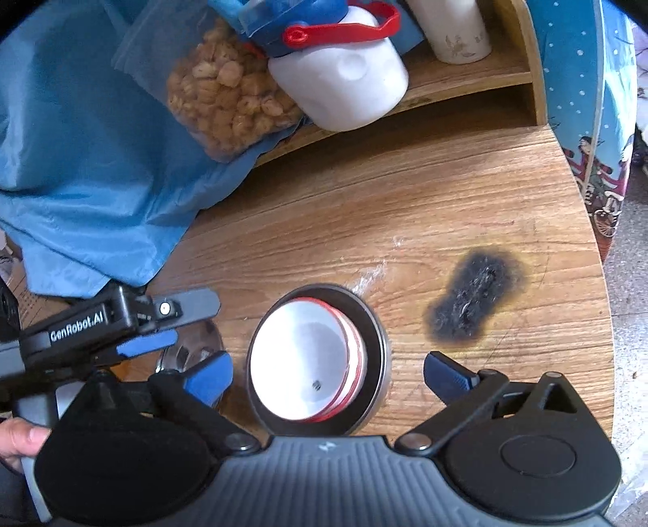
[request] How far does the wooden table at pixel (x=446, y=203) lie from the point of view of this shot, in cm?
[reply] Somewhere near 25.8 centimeters.
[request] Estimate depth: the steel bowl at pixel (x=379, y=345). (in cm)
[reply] 18.8 centimeters or so.
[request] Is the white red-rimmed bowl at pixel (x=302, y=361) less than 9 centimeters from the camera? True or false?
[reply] false
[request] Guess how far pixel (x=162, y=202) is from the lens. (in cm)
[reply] Close to 49.7 centimeters.
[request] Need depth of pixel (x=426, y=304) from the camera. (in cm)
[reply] Estimated at 23.5 centimeters.
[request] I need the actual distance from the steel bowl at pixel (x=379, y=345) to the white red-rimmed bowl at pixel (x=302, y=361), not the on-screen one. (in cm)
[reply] I'd say 6.8 centimeters.
